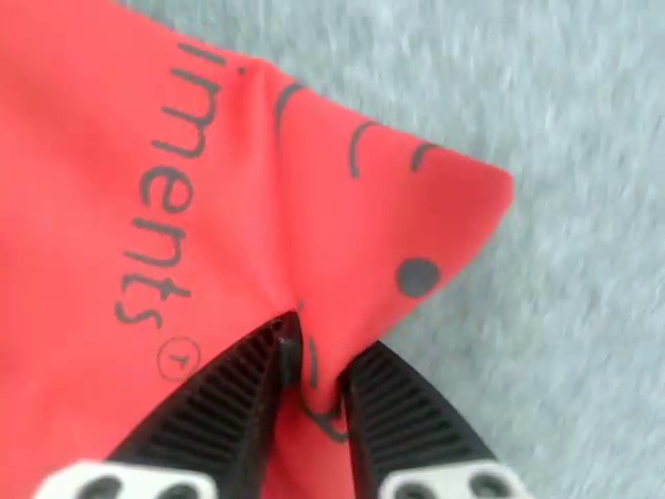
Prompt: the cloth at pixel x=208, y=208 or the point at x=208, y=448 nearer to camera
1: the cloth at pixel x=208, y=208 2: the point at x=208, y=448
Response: 2: the point at x=208, y=448

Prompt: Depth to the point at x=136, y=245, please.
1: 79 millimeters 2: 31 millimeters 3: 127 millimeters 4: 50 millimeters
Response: 3: 127 millimeters

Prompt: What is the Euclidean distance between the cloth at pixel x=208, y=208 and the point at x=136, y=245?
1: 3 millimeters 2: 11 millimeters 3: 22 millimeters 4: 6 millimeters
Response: 3: 22 millimeters

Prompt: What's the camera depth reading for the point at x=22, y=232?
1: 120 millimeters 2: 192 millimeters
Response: 1: 120 millimeters

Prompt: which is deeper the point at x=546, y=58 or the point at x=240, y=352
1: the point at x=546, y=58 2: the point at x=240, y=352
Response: 1: the point at x=546, y=58

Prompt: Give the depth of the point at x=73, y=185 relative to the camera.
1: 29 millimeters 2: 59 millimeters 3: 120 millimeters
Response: 3: 120 millimeters

